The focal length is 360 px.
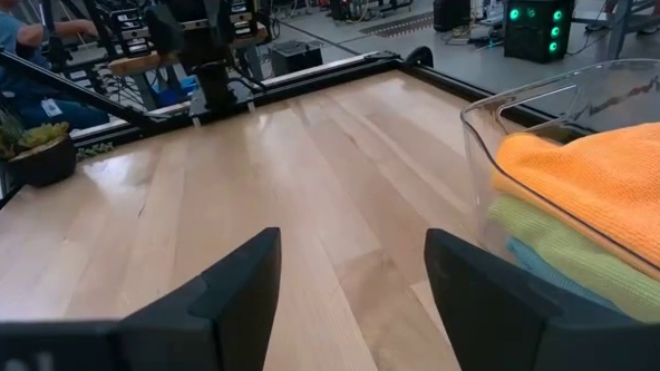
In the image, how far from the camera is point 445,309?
0.301 feet

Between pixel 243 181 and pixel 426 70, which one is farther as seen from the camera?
pixel 426 70

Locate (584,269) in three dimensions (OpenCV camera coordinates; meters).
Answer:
(0.144, 0.047, 0.203)

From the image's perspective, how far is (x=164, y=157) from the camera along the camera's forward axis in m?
0.579

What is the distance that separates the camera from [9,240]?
17.45 inches

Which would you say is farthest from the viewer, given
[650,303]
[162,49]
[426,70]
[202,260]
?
[426,70]

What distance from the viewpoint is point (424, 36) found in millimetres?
3756

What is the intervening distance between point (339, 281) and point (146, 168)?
40.8 cm

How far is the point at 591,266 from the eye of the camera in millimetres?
197

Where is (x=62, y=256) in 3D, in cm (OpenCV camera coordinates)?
(-29.4, 7.9, 39.0)

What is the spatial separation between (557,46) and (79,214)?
337.7 cm

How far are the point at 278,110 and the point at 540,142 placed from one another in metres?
0.488

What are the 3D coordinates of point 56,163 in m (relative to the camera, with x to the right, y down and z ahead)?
(-0.428, -0.035, 0.554)

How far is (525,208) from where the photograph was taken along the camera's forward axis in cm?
24.1

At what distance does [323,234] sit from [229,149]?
0.924 feet

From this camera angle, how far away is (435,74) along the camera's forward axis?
0.635m

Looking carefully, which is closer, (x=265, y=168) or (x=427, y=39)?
(x=265, y=168)

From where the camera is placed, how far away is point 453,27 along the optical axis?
372.7 cm

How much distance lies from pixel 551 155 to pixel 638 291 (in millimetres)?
100

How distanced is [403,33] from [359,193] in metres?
3.877

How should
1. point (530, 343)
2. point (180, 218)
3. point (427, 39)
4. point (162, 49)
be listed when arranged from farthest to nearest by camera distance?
point (427, 39)
point (162, 49)
point (180, 218)
point (530, 343)

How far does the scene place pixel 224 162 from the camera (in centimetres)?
52.0
